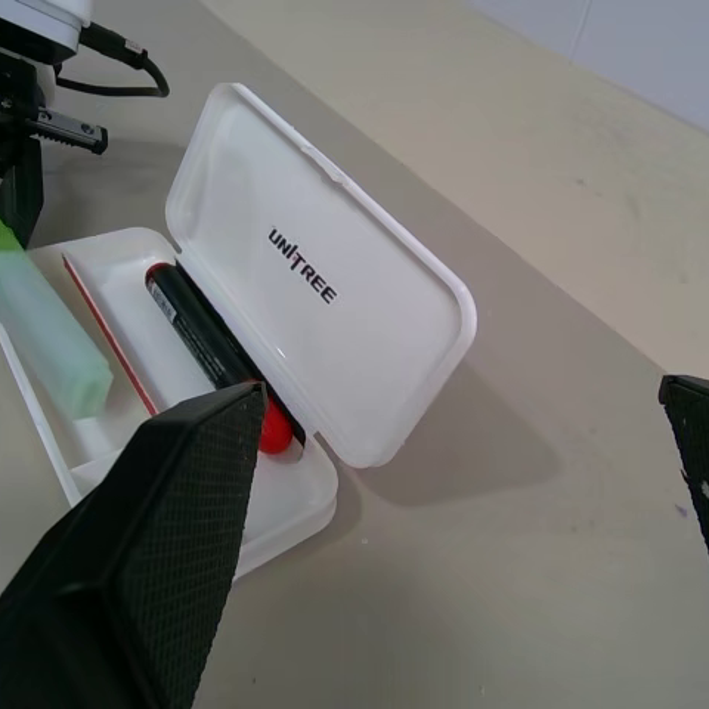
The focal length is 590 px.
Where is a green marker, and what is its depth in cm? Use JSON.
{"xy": [53, 346], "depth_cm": 23.9}
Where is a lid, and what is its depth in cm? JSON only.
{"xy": [356, 324], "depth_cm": 25.0}
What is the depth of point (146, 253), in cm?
32.6
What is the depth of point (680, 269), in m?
0.464
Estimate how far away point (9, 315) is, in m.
0.245
